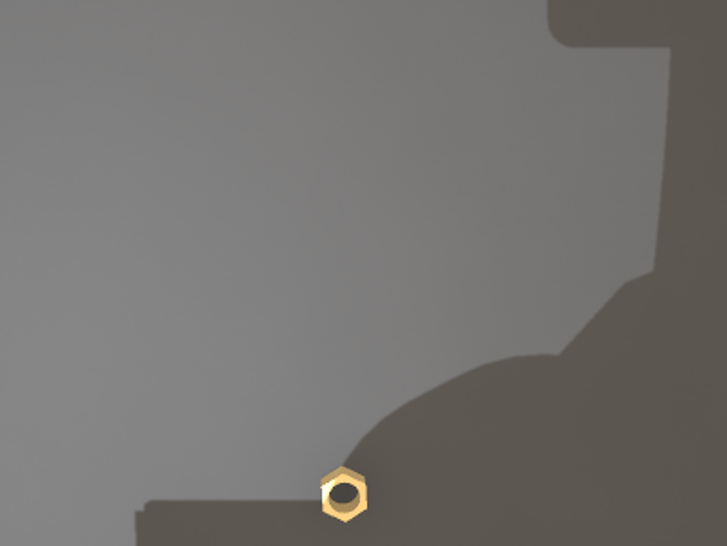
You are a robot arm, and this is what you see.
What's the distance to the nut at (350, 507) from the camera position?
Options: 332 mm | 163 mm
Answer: 163 mm
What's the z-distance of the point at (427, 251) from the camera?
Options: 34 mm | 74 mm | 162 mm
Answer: 162 mm
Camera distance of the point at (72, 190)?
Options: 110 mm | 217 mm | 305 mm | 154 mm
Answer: 154 mm
